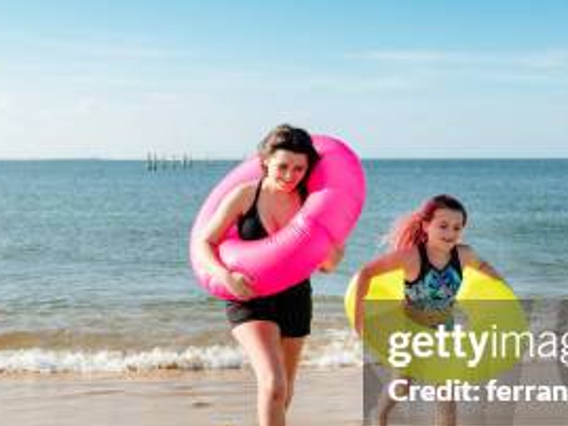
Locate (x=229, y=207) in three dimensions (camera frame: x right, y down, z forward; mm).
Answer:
(-261, -24, 3914)

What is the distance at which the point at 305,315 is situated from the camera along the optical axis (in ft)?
13.5

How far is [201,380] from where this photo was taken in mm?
6910

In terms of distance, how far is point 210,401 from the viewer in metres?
6.13

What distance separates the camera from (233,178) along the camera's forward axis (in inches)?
167

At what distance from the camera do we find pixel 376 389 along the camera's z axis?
21.5 ft

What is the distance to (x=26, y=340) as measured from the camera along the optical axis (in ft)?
28.6

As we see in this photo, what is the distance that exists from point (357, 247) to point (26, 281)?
7.80m

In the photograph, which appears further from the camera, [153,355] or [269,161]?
[153,355]

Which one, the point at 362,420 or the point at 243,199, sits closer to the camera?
the point at 243,199

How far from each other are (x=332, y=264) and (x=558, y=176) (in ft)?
254

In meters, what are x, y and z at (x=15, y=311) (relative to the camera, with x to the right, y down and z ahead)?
(-3.45, 1.26, 10.53)

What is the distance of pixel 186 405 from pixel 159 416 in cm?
36

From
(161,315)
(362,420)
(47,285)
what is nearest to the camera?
(362,420)

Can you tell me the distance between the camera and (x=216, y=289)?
3.83 meters

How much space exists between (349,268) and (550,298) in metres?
4.22

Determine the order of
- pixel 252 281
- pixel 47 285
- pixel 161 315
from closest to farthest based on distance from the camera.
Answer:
pixel 252 281 → pixel 161 315 → pixel 47 285

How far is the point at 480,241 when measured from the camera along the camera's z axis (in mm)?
20986

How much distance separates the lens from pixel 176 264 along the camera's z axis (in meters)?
15.5

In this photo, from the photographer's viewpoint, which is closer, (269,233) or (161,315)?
(269,233)

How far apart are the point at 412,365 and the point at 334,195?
1.08 m

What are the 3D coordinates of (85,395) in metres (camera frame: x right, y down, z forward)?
(-1.54, 1.42, 6.36)

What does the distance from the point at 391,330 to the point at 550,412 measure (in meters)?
2.08
